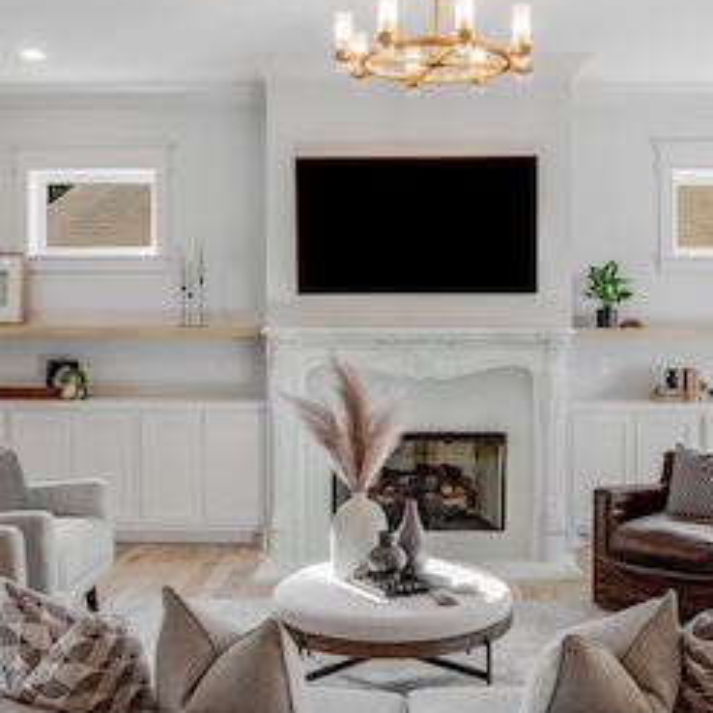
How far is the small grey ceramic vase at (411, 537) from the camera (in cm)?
356.2
